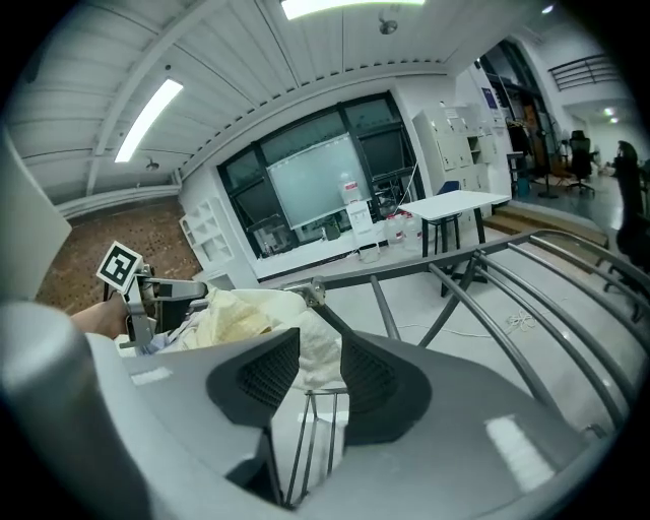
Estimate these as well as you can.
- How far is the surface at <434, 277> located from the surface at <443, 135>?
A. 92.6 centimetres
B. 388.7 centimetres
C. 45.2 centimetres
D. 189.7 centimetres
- D.
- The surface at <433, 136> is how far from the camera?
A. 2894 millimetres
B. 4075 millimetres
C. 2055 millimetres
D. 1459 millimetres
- D.
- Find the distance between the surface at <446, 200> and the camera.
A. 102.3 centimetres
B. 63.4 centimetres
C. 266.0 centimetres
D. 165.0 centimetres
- A.
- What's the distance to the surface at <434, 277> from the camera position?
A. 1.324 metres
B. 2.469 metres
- A.
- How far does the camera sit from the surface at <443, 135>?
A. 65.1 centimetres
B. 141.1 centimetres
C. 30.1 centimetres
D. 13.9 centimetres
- B.
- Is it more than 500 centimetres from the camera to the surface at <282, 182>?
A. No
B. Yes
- A.
